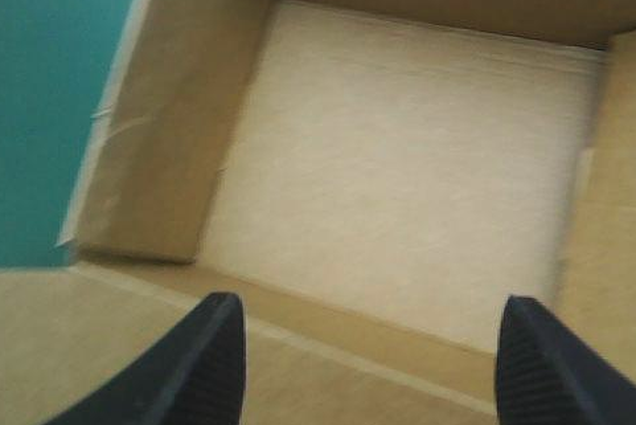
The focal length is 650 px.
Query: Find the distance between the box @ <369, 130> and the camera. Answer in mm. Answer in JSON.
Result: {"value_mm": 393}
